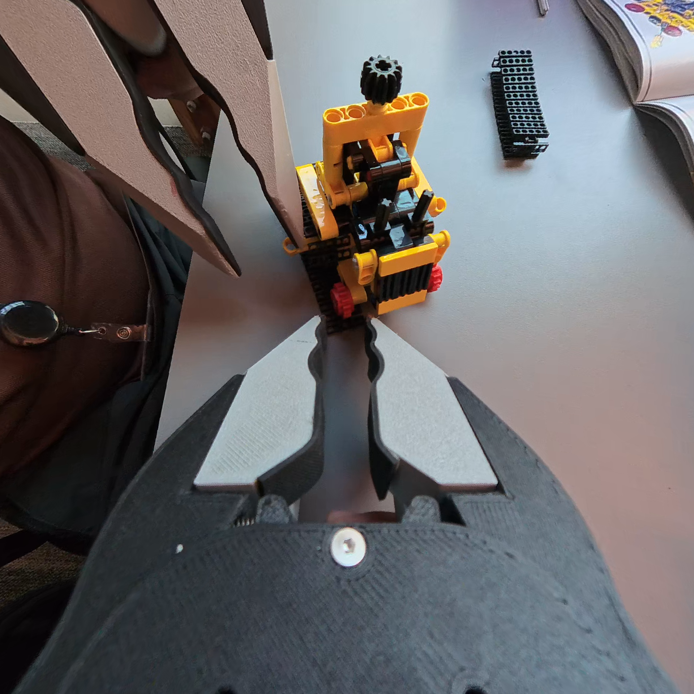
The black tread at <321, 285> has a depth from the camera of 157 mm.
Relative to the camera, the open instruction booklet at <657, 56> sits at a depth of 184 mm.
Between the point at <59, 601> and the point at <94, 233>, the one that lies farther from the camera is the point at <59, 601>.
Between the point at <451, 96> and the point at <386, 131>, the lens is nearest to the point at <386, 131>.
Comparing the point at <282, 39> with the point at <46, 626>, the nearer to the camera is the point at <282, 39>.
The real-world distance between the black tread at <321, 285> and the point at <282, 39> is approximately 196 mm.
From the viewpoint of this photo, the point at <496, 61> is 200 mm away.
